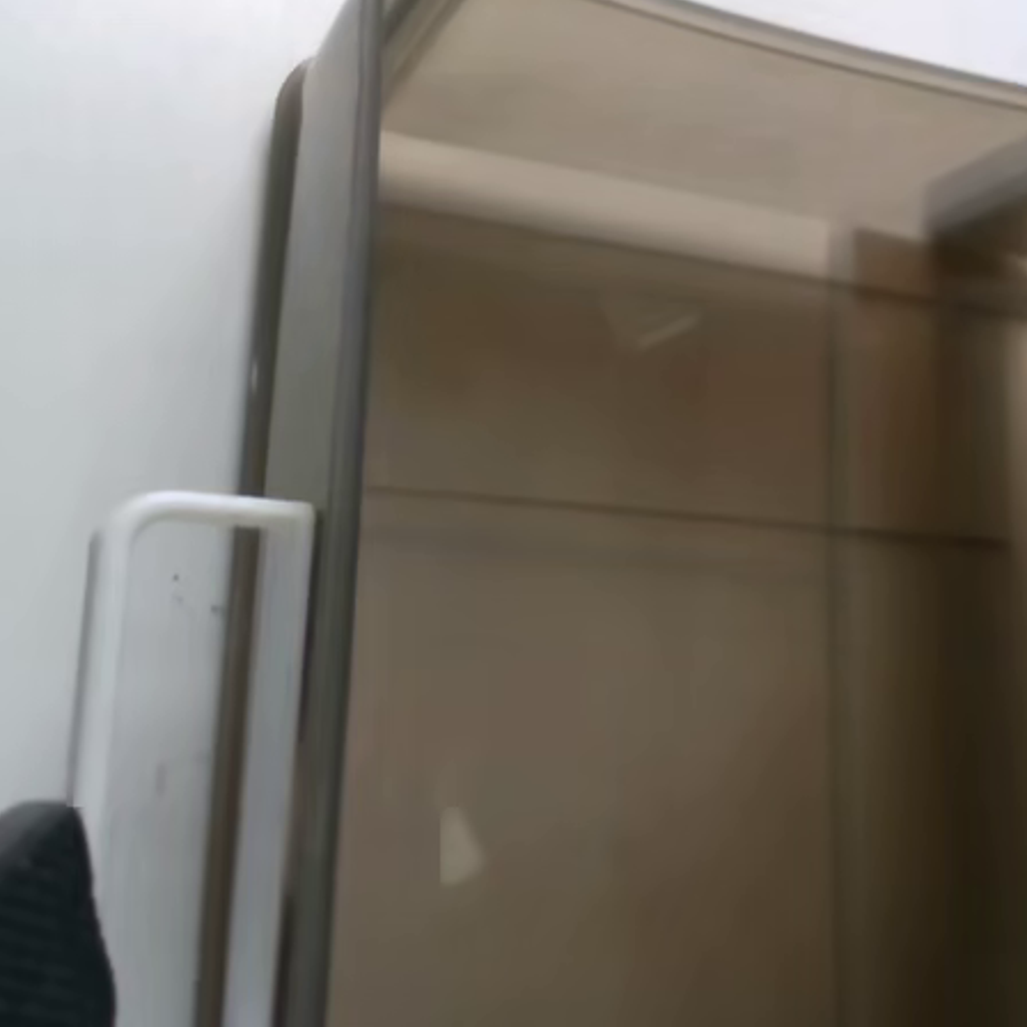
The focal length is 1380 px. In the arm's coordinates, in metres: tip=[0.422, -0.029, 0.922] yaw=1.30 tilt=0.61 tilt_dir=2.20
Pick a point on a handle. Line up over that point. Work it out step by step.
Handle: pixel (166, 681)
Going straight down, the gripper lands at: (316, 723)
Gap right in the picture ≈ -0.014 m
Gap up in the picture ≈ 0.003 m
Picture right, in the arm's axes = (cos(yaw), sin(yaw)) = (cos(1.30), sin(1.30)) = (0.267, 0.964)
Picture up, in the arm's axes = (-sin(yaw), cos(yaw)) = (-0.964, 0.267)
Move = gap right * picture right + gap up * picture up = -0.014 * (0.267, 0.964) + 0.003 * (-0.964, 0.267) = (-0.007, -0.013) m
New position = tip + move = (0.422, -0.029) + (-0.007, -0.013) = (0.415, -0.042) m
Length of the move = sqrt((-0.007)^2 + (-0.013)^2) = 0.015 m
Lined up to begin with (within 0.02 m)? 0.015 < 0.02, so yes
